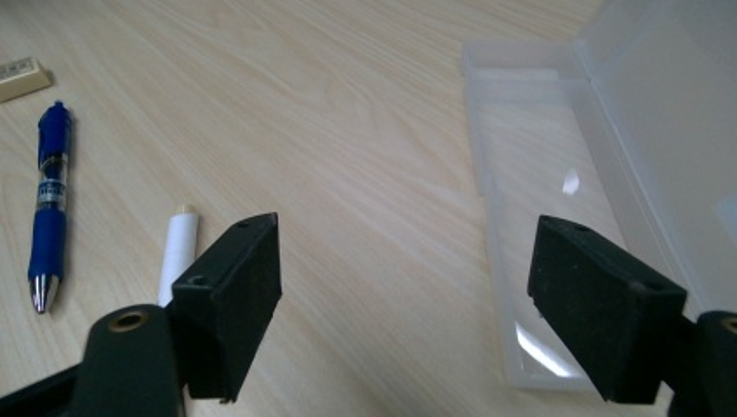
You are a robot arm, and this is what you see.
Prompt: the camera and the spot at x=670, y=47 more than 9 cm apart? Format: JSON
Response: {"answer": true}

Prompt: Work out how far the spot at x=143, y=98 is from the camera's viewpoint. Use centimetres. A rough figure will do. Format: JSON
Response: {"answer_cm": 25}

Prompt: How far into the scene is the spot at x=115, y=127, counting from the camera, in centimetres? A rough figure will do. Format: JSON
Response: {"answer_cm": 23}

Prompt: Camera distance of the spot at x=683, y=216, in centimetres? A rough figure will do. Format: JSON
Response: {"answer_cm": 17}

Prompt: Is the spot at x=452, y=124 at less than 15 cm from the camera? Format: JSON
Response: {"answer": false}

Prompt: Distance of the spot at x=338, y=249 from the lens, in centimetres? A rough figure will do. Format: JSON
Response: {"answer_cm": 18}

